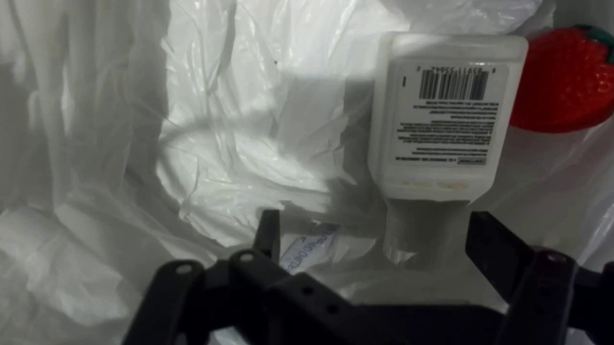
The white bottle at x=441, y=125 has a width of 5.8 centimetres.
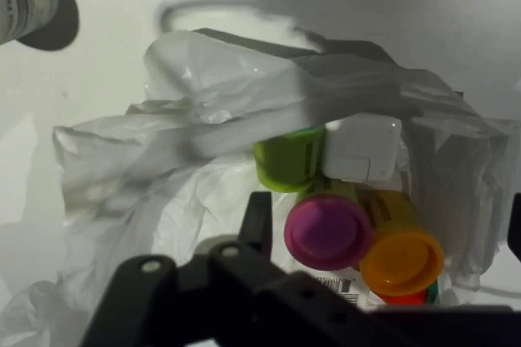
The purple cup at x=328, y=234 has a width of 5.0 centimetres.
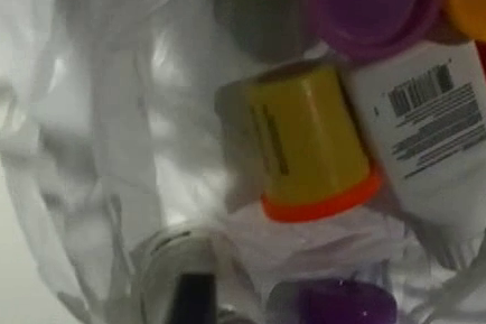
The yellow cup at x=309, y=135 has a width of 4.1 centimetres.
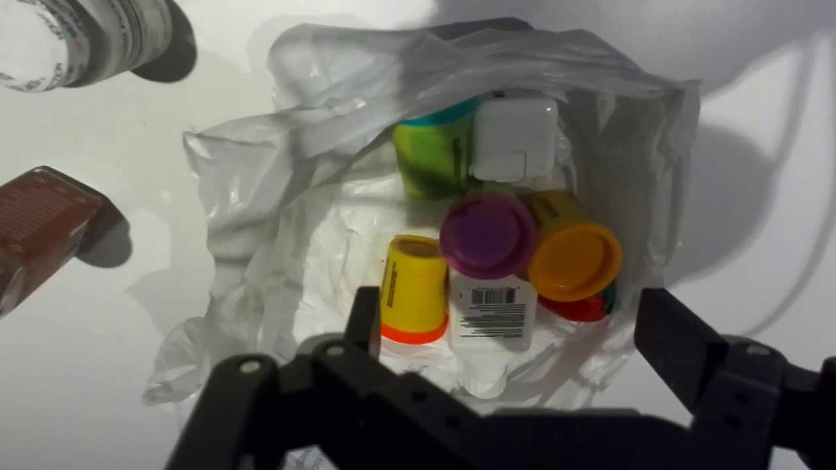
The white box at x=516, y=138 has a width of 4.4 centimetres.
